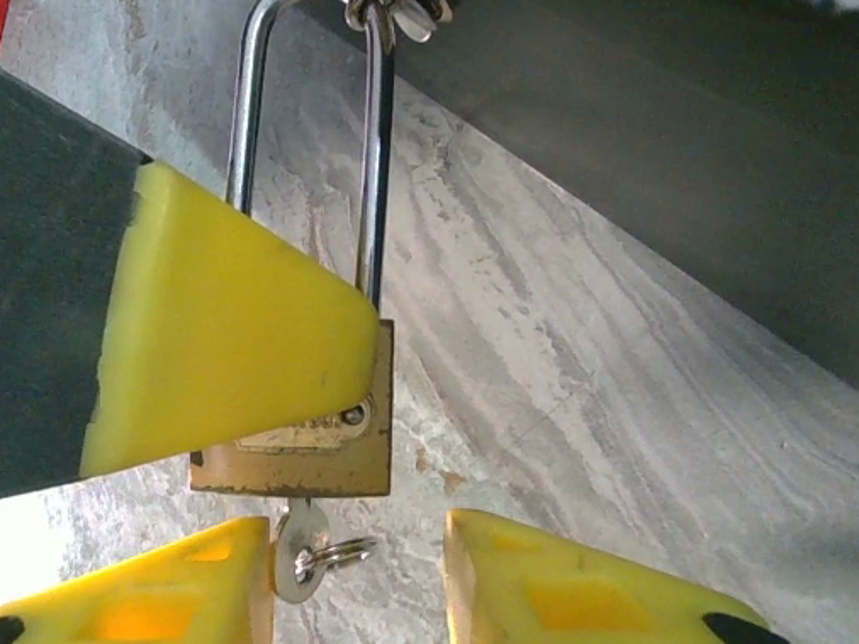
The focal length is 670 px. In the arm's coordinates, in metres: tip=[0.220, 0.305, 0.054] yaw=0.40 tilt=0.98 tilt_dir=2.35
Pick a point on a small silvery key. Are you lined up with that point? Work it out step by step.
Small silvery key: pixel (304, 541)
Spot straight below the gripper: (463, 558)
Error right in the picture ≈ -0.010 m
Error up in the picture ≈ 0.001 m
Picture right, in the arm's axes = (cos(yaw), sin(yaw)) = (cos(0.40), sin(0.40)) = (0.921, 0.389)
Picture up, in the arm's axes = (-sin(yaw), cos(yaw)) = (-0.389, 0.921)
Move = error right × picture right + error up × picture up = -0.010 × (0.921, 0.389) + 0.001 × (-0.389, 0.921) = (-0.010, -0.003) m
New position = tip + move = (0.220, 0.305) + (-0.010, -0.003) = (0.210, 0.302) m
Length of the move = √((-0.010)² + (-0.003)²) = 0.010 m
Lined up (within 0.02 m)? 0.010 < 0.02, so yes
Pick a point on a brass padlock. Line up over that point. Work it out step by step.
Brass padlock: pixel (297, 439)
Spot straight below the gripper: (463, 558)
Error right in the picture ≈ -0.006 m
Error up in the picture ≈ 0.014 m
Picture right, in the arm's axes = (cos(yaw), sin(yaw)) = (cos(0.40), sin(0.40)) = (0.921, 0.389)
Picture up, in the arm's axes = (-sin(yaw), cos(yaw)) = (-0.389, 0.921)
Move = error right × picture right + error up × picture up = -0.006 × (0.921, 0.389) + 0.014 × (-0.389, 0.921) = (-0.011, 0.011) m
New position = tip + move = (0.220, 0.305) + (-0.011, 0.011) = (0.209, 0.316) m
Length of the move = √((-0.011)² + 0.011²) = 0.016 m
Lined up before the move (within 0.02 m)? 0.016 < 0.02, so yes
